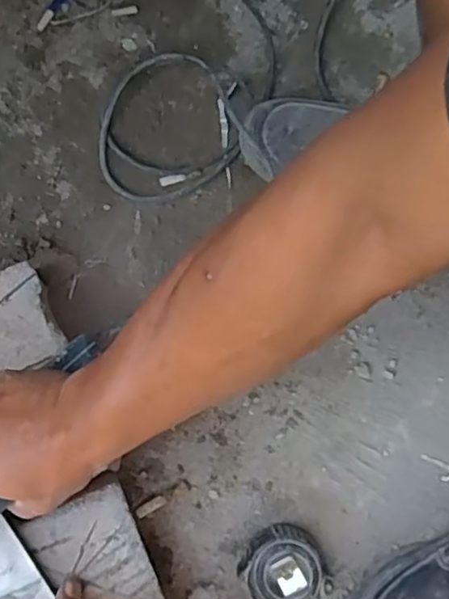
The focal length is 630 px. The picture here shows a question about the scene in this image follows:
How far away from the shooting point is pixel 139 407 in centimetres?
38.8

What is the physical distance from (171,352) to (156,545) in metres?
0.326

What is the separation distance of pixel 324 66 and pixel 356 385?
1.130 ft

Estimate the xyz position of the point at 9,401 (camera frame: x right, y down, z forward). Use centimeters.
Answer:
(-15.0, 7.0, 43.3)

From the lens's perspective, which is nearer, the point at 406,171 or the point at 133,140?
the point at 406,171

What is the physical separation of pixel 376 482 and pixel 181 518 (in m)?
0.191

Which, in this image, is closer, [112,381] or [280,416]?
[112,381]

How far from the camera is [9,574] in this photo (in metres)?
0.510

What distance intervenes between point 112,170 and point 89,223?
0.064m

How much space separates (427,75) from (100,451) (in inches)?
11.40

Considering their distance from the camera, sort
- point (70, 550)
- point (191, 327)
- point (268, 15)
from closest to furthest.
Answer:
point (191, 327)
point (70, 550)
point (268, 15)

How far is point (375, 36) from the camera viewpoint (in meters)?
0.713

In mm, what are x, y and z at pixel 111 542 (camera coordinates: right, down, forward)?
(-97, 200, 544)

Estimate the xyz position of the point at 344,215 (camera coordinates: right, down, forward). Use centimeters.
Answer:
(5.4, -4.0, 30.1)

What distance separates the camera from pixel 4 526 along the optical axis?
514 mm

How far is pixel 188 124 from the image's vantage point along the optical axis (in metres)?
0.675

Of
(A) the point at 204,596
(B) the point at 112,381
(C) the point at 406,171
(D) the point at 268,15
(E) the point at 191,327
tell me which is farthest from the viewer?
(D) the point at 268,15

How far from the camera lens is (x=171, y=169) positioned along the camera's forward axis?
66.3 centimetres

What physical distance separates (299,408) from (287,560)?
13.6 cm

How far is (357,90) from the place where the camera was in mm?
703

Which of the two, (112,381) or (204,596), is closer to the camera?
(112,381)

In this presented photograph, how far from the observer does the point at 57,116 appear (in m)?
0.648

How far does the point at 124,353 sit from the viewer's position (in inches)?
15.40
